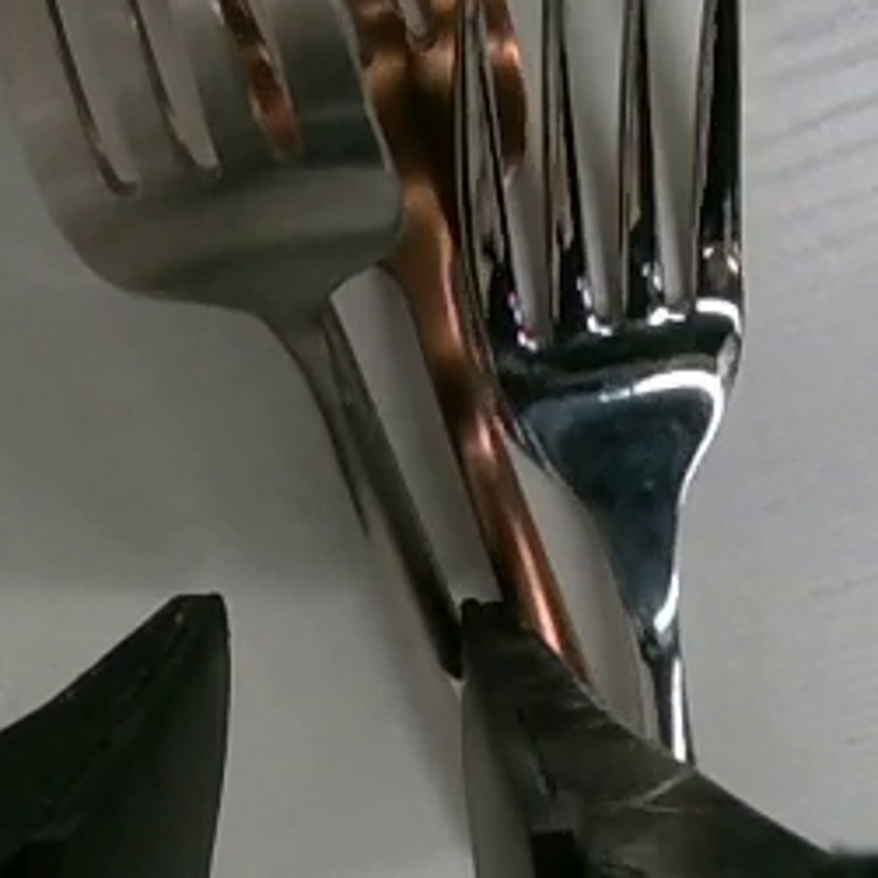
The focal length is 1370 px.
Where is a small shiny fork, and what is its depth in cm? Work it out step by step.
Position in the image: (613, 390)
Opposite edges: (490, 348), (738, 345)
Size in pixels = sqrt((738 - 490)**2 + (348 - 345)**2) = 248 px
Physical size ~ 2.5 cm
Depth = focal length * physical size / size in pixels = 1370 * 2.5 / 248 = 13.8 cm
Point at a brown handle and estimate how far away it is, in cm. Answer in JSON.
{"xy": [459, 372], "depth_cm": 13.6}
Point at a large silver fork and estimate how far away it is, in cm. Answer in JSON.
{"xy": [187, 99], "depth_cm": 10.2}
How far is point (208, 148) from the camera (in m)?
0.102
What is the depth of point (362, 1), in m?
0.110
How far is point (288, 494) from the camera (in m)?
0.148
